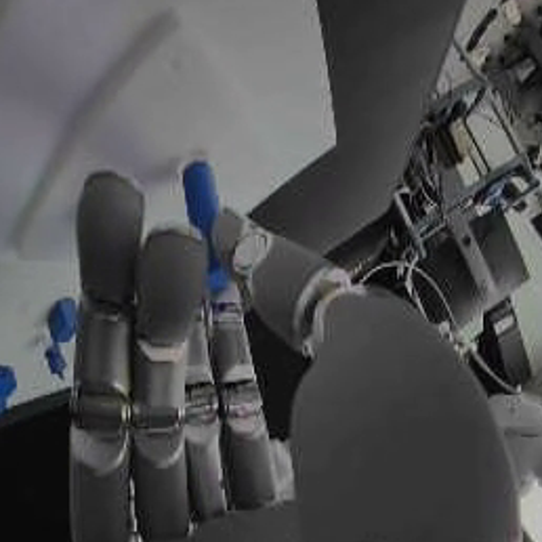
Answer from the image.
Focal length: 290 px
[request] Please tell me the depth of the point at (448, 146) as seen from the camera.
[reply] Roughly 105.7 cm from the viewpoint.
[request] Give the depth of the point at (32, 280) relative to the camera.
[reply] I'd say 12.9 cm.
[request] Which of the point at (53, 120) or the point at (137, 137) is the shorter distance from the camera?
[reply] The point at (53, 120) sits closer.
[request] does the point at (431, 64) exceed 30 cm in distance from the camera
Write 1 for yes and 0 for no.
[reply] 0
